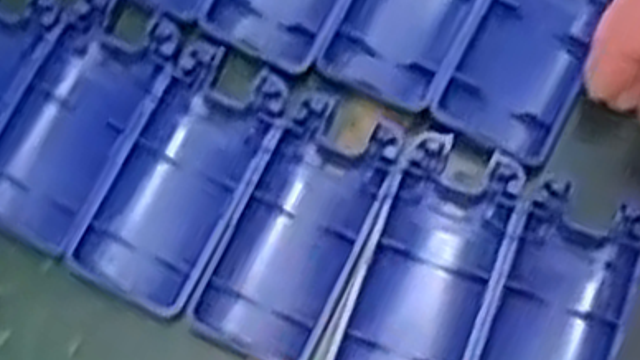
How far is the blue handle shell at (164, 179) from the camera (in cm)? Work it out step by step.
Edge pixels: (265, 74), (130, 304)
Actual size ≈ 9.5 cm
Size in the image = √((265 - 130)² + (304 - 74)²) = 267 px
Focal length ≈ 1300 px
Distance = focal length × actual size / size in the image = 1300 × 9.5 / 267 = 46.3 cm
